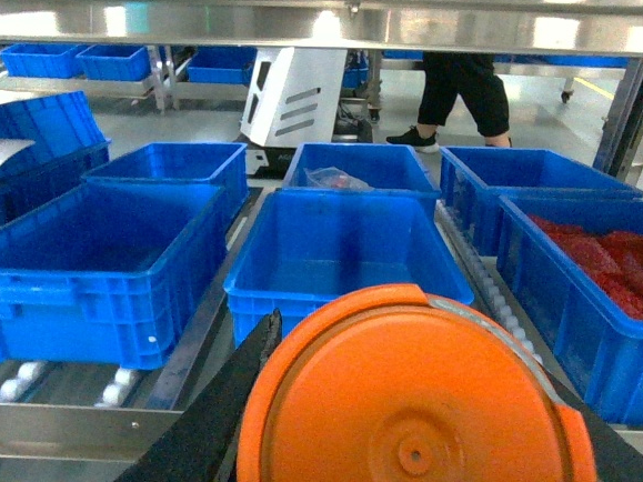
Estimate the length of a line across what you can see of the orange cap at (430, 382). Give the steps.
Physical size ≈ 4.3 cm
Endpoints: (255, 382), (552, 382)
Size in the image = 552 - 255 = 297 px
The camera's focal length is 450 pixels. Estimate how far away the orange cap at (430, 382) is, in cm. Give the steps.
Distance = focal length · physical size / size in the image = 450 · 4.3 / 297 = 6.5 cm
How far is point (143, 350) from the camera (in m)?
0.640
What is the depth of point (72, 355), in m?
0.653
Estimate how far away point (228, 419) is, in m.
0.063
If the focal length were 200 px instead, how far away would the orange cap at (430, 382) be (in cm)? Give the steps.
Distance = focal length · physical size / size in the image = 200 · 4.3 / 297 = 2.9 cm
